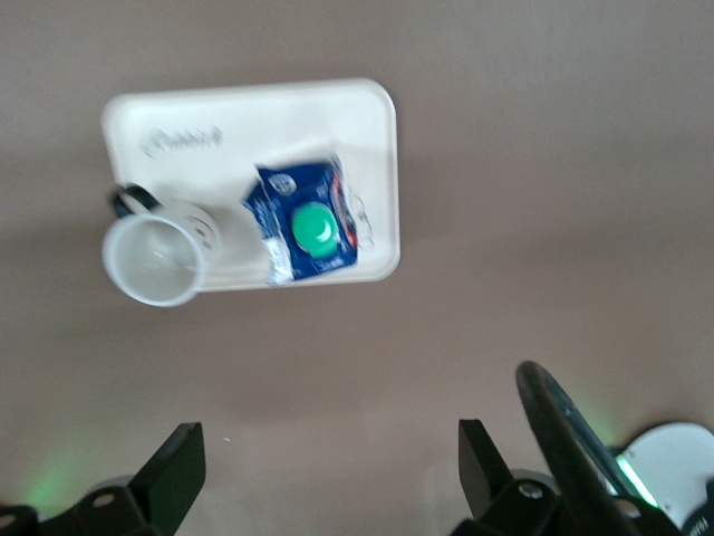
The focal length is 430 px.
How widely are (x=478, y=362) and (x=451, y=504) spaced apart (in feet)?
0.84

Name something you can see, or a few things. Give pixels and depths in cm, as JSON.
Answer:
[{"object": "tray", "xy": [368, 123], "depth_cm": 46.5}]

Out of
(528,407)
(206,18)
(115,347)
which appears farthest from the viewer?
(115,347)

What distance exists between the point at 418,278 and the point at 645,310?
30.4 cm

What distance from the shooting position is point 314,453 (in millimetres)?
627

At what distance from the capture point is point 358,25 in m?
0.44

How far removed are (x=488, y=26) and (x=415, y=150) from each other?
0.14m

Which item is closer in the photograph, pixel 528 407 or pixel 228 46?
pixel 528 407

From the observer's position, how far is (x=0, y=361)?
1.843ft

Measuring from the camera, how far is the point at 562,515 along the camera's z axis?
96mm

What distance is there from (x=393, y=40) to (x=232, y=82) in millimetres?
173

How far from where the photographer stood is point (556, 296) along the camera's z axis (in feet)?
1.80

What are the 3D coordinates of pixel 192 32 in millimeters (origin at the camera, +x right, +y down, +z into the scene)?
(-171, -242, 437)

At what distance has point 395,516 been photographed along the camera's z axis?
2.209ft

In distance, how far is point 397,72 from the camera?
0.45 metres

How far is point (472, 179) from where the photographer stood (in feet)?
1.62

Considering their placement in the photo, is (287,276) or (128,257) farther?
(128,257)

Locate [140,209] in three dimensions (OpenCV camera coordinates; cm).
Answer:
(-23.6, -6.5, 46.2)
